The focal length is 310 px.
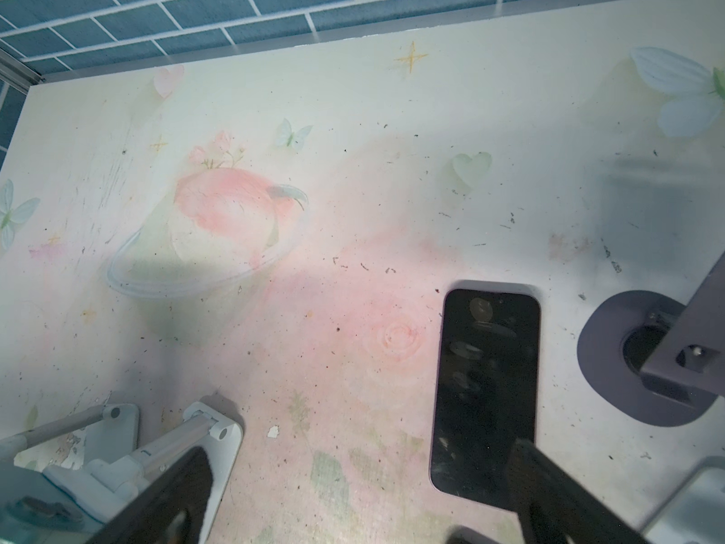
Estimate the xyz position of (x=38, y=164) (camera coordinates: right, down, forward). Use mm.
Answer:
(-497, -153, 464)

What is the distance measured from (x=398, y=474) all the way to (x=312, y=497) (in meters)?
0.077

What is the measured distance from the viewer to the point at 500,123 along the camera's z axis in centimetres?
29.0

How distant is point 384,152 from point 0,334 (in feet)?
1.832

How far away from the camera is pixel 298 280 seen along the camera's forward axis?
0.305 metres

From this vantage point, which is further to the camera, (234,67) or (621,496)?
(234,67)

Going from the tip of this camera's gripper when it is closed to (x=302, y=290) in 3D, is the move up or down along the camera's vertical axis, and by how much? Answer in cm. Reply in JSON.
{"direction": "up", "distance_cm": 3.6}

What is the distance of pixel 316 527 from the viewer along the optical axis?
247 mm

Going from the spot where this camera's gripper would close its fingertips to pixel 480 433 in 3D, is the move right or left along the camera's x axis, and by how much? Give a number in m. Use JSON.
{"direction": "right", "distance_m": 0.091}

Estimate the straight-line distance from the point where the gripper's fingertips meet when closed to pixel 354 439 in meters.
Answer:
0.182

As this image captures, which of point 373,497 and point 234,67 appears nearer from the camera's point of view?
point 373,497

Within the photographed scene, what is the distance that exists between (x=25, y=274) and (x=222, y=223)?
32.5 centimetres

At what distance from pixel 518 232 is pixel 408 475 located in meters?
0.207

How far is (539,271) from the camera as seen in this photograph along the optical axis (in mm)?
250

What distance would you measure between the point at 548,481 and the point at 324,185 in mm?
294

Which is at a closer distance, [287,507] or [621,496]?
[621,496]

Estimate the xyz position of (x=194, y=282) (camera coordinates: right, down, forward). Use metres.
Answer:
(-0.188, 0.012, 0.337)

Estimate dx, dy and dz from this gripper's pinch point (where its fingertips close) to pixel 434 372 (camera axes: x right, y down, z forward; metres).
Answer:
(0.063, 0.025, 0.161)

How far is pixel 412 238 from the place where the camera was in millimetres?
285

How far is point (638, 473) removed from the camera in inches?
8.08

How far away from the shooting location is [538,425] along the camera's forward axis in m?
0.225

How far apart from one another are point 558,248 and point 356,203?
178mm

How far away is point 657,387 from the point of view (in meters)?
0.213

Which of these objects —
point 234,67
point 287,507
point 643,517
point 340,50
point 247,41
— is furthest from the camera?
point 247,41

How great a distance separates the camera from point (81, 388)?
34.5 centimetres

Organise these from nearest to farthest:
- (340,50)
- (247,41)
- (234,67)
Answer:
(340,50)
(234,67)
(247,41)

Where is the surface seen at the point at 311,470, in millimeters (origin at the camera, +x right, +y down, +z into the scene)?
(-45, 162, 259)
